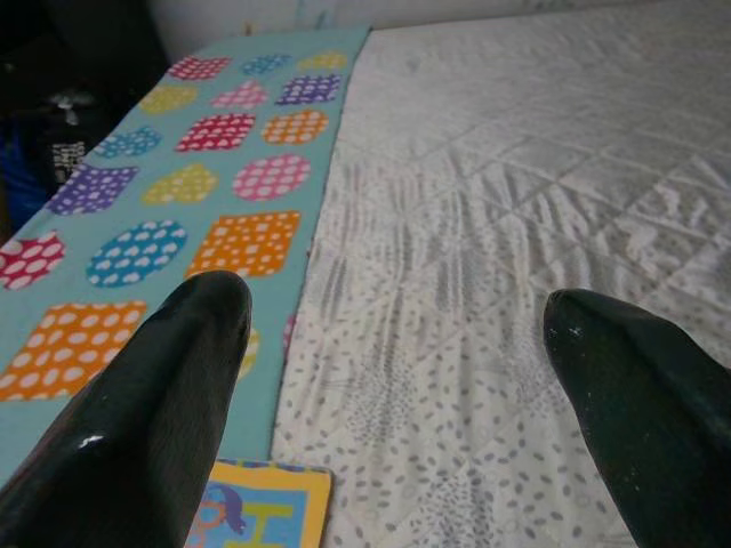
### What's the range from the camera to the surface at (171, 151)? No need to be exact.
34 inches

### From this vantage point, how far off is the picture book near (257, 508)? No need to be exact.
14 inches

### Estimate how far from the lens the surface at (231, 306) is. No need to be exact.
4 inches

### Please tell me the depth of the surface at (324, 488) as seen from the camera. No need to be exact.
14 inches

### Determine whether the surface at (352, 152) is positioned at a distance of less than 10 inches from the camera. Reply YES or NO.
NO

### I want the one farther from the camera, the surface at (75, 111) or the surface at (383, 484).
The surface at (75, 111)

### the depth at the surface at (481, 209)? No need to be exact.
24 inches

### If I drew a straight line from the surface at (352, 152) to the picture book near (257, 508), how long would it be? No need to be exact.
23 inches

